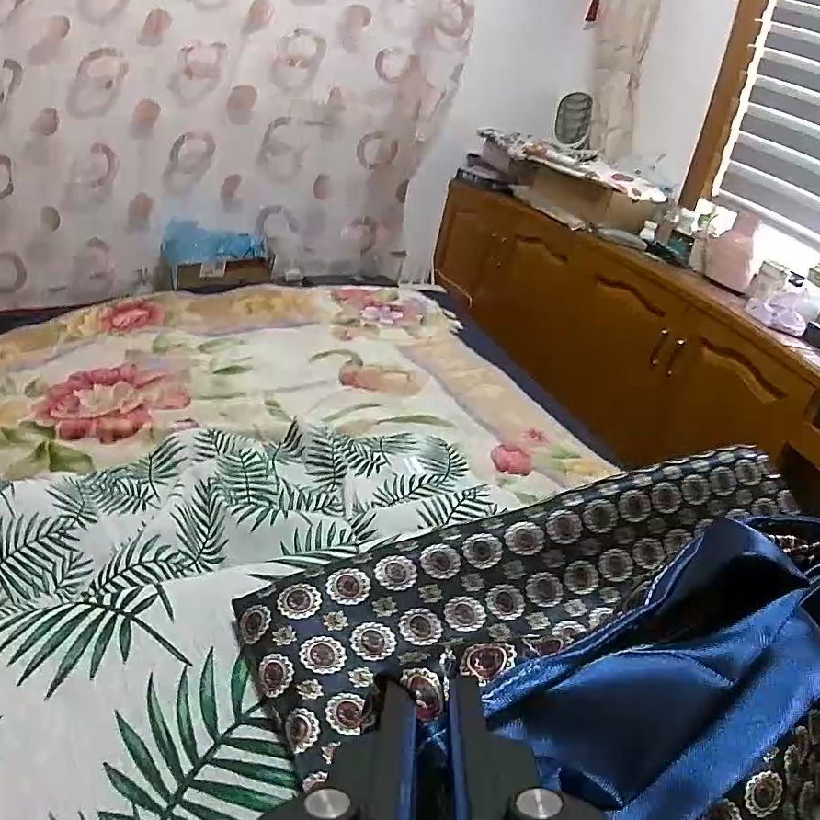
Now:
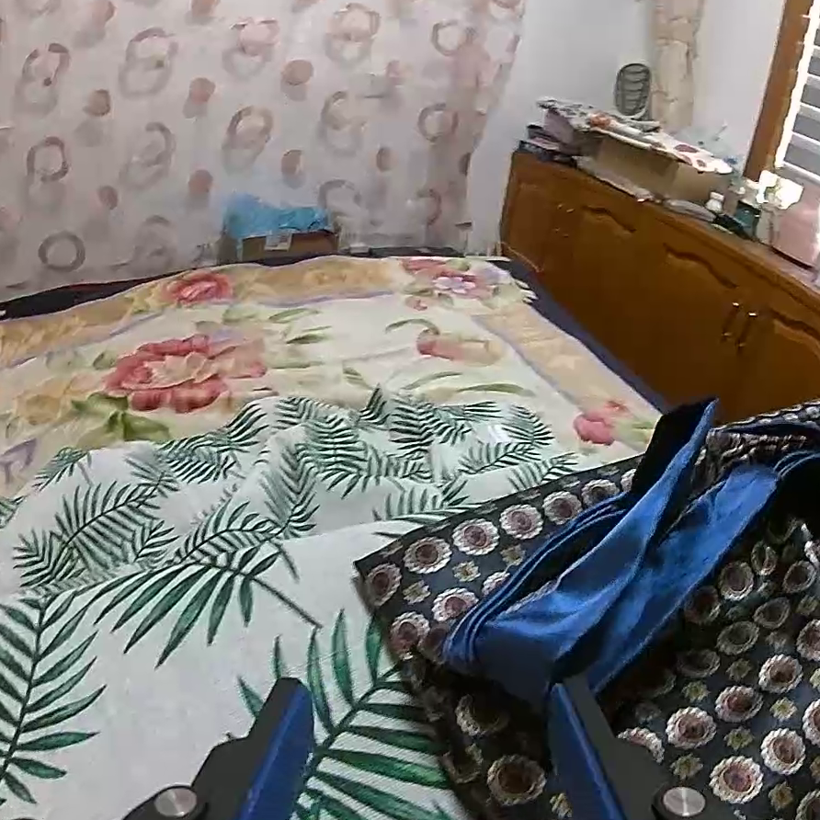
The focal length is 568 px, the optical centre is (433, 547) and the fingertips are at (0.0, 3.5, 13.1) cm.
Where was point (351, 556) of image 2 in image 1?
[230, 595]
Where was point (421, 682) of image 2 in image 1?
[284, 719]
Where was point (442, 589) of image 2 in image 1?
[309, 636]
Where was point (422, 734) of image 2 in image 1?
[281, 768]
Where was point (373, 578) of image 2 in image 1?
[247, 618]
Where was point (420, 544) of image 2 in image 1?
[293, 590]
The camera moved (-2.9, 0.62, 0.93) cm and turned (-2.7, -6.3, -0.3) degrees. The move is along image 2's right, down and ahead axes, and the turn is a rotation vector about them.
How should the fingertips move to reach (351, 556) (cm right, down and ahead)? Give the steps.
In image 1: (230, 595)
Lens distortion: too large to triangulate
Depth by eye ~ 22.0 cm
Right of the camera = (x - centre x) * depth / focal length = (351 - 433) * 22.0 / 568 = -3.2 cm
Down from the camera = (y - centre y) * depth / focal length = (556 - 547) * 22.0 / 568 = 0.3 cm
Offset = (right, down, depth) - fingertips = (-3.2, 0.3, 22.0) - (0.0, 3.5, 13.1) = (-3.2, -3.2, 8.9) cm
Between the fingers? no
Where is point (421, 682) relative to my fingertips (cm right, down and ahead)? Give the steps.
In image 1: (284, 719)
Lens distortion: too large to triangulate
Depth by eye ~ 18.1 cm
Right of the camera = (x - centre x) * depth / focal length = (421 - 433) * 18.1 / 568 = -0.4 cm
Down from the camera = (y - centre y) * depth / focal length = (682 - 547) * 18.1 / 568 = 4.3 cm
Offset = (right, down, depth) - fingertips = (-0.4, 4.3, 18.1) - (0.0, 3.5, 13.1) = (-0.4, 0.8, 5.0) cm
Between the fingers? no
